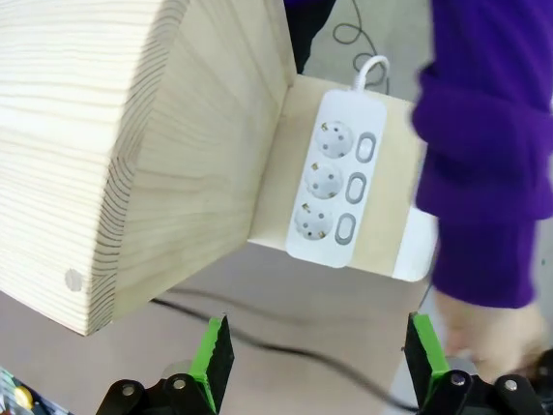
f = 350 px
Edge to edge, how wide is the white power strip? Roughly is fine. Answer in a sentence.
Side to side, the width of the white power strip is about 67 millimeters.
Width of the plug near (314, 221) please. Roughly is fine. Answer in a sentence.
From the image, the width of the plug near (314, 221) is estimated at 37 millimeters.
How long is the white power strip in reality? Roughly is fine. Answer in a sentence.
Tip to tip, the white power strip measures about 190 millimeters.
